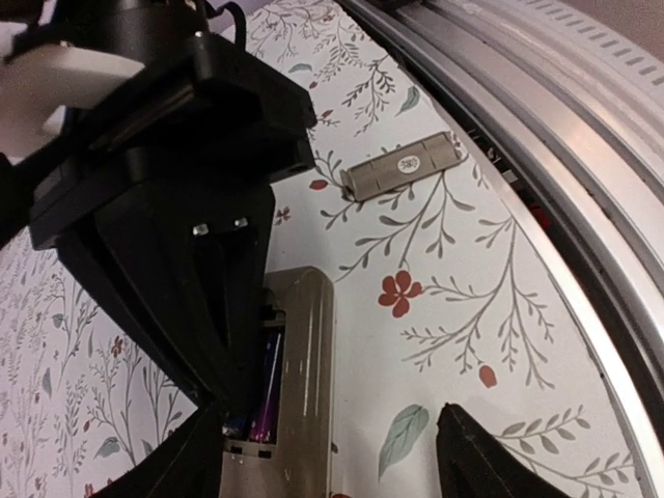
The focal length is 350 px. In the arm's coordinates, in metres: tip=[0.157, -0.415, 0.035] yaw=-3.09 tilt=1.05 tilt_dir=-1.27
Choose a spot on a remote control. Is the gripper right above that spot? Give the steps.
Remote control: at (306, 353)
Spot straight below the gripper: (366, 426)
Gap right in the image ≈ -0.018 m
Gap up in the image ≈ 0.028 m
Image right, in the arm's axes = (cos(yaw), sin(yaw)) = (cos(-3.09), sin(-3.09)) = (-0.999, -0.052)
Image up, in the arm's axes = (-sin(yaw), cos(yaw)) = (0.052, -0.999)
Move = gap right · image right + gap up · image up = -0.018 · (-0.999, -0.052) + 0.028 · (0.052, -0.999) = (0.019, -0.027) m
Goal = tip + move = (0.157, -0.415) + (0.019, -0.027) = (0.176, -0.442) m
Distance to move = √(0.019² + (-0.027)²) = 0.033 m
Lined up (within 0.02 m)? 0.033 ≥ 0.02, so no
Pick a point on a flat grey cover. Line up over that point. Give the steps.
Flat grey cover: at (403, 166)
Spot straight below the gripper: (366, 426)
Gap right in the image ≈ 0.026 m
Gap up in the image ≈ 0.117 m
Image right, in the arm's axes = (cos(yaw), sin(yaw)) = (cos(-3.09), sin(-3.09)) = (-0.999, -0.052)
Image up, in the arm's axes = (-sin(yaw), cos(yaw)) = (0.052, -0.999)
Move = gap right · image right + gap up · image up = 0.026 · (-0.999, -0.052) + 0.117 · (0.052, -0.999) = (-0.020, -0.118) m
Goal = tip + move = (0.157, -0.415) + (-0.020, -0.118) = (0.137, -0.533) m
Distance to move = √((-0.020)² + (-0.118)²) = 0.120 m
Lined up before moving (within 0.02 m)? 0.120 ≥ 0.02, so no
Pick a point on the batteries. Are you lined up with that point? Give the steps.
Batteries: at (268, 379)
Spot straight below the gripper: (366, 426)
Gap right in the image ≈ -0.030 m
Gap up in the image ≈ 0.018 m
Image right, in the arm's axes = (cos(yaw), sin(yaw)) = (cos(-3.09), sin(-3.09)) = (-0.999, -0.052)
Image up, in the arm's axes = (-sin(yaw), cos(yaw)) = (0.052, -0.999)
Move = gap right · image right + gap up · image up = -0.030 · (-0.999, -0.052) + 0.018 · (0.052, -0.999) = (0.031, -0.016) m
Goal = tip + move = (0.157, -0.415) + (0.031, -0.016) = (0.188, -0.431) m
Distance to move = √(0.031² + (-0.016)²) = 0.035 m
Lined up (within 0.02 m)? 0.035 ≥ 0.02, so no
